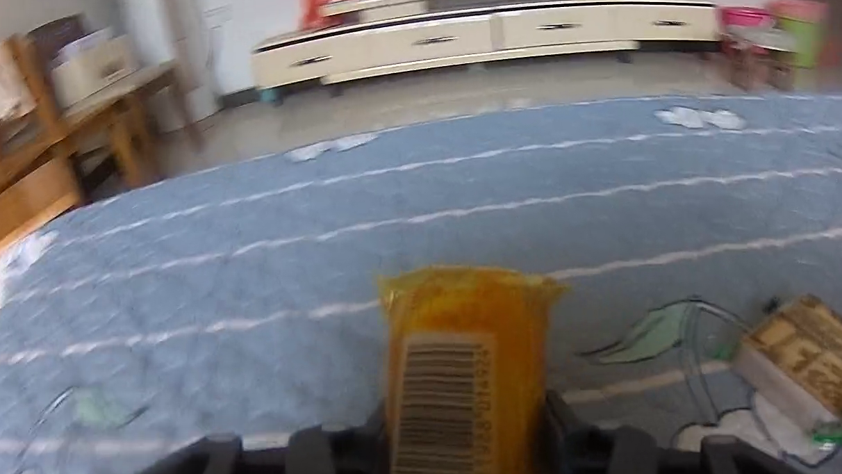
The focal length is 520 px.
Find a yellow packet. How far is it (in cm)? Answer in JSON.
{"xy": [467, 331], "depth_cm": 12.3}
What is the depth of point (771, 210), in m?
0.230
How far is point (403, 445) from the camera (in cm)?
11.1
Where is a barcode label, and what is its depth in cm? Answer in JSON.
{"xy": [444, 422], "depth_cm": 11.2}
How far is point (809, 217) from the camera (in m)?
0.223
